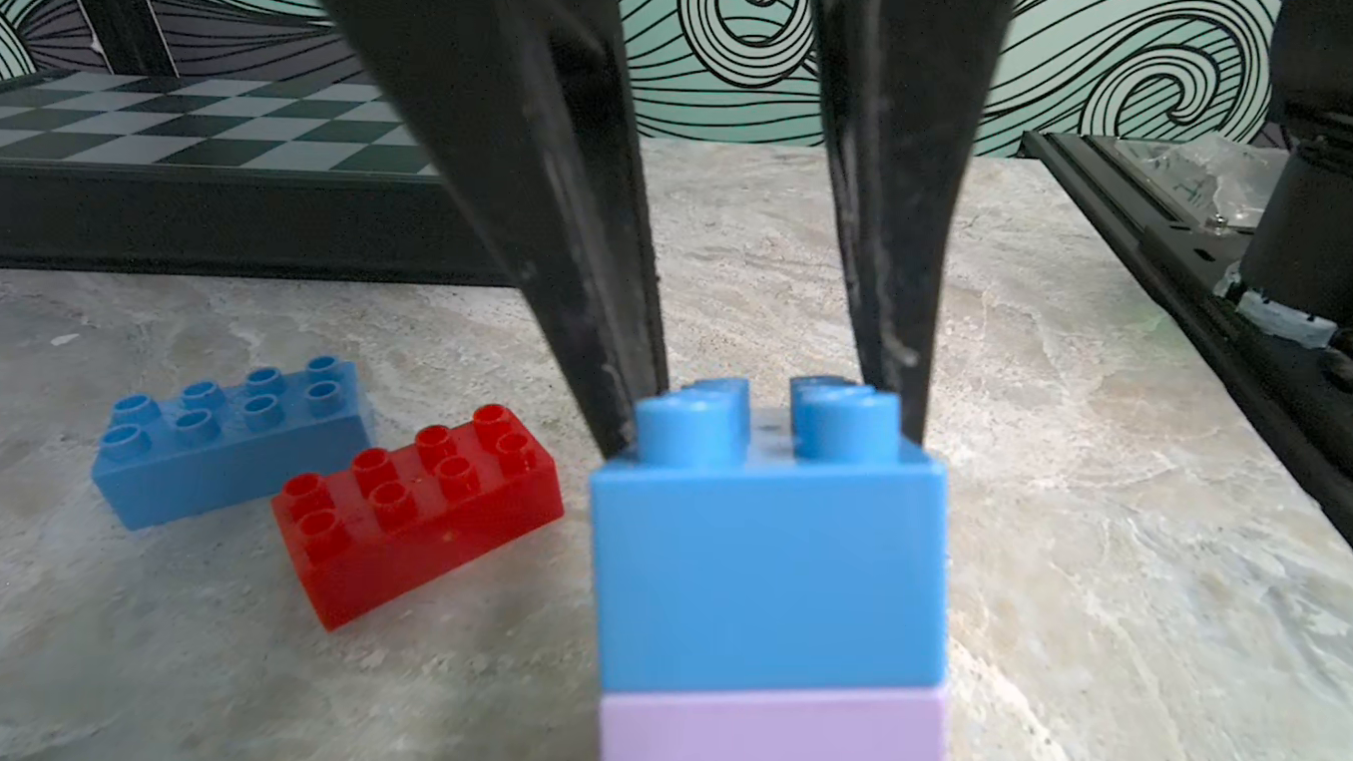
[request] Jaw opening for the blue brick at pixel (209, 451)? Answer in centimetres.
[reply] My estimate is 3.4cm.
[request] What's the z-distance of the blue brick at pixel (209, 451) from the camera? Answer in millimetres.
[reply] The camera is 184mm from the blue brick at pixel (209, 451).
